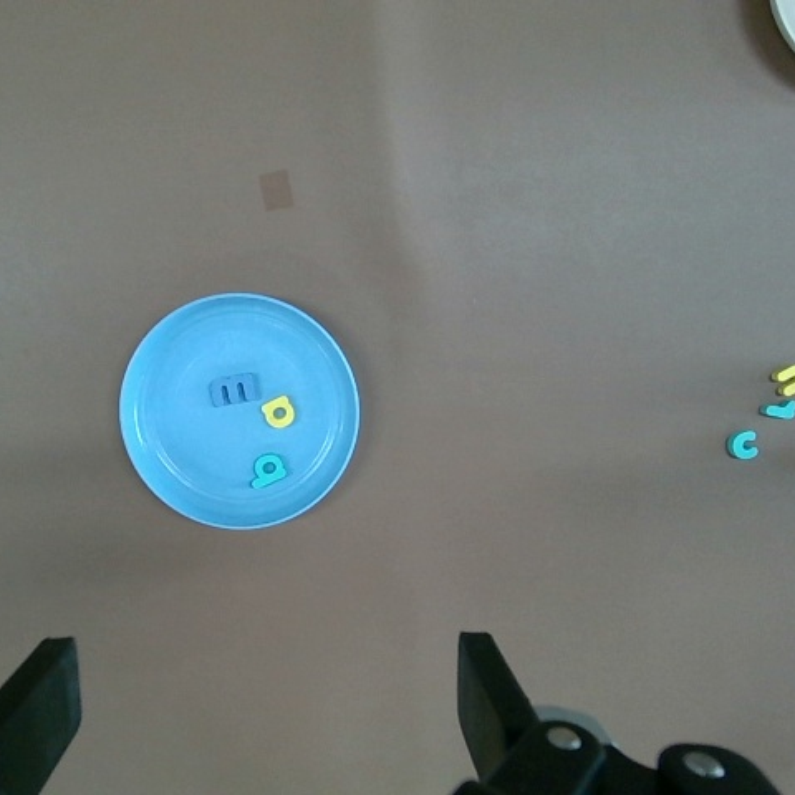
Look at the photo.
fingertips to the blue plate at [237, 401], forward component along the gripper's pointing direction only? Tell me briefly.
The blue plate is 38.9 cm ahead.
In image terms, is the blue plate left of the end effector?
Yes
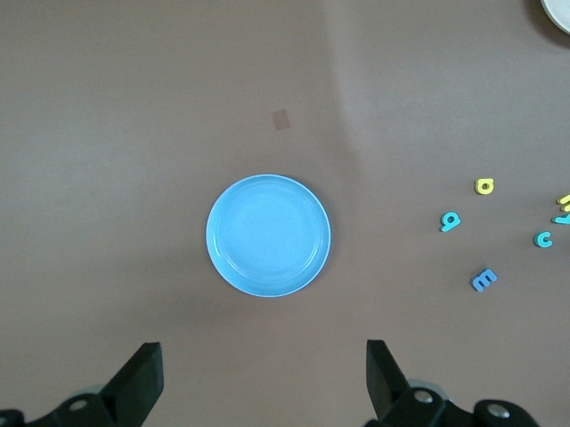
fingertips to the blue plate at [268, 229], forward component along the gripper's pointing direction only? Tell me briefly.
The blue plate is 40.3 cm ahead.
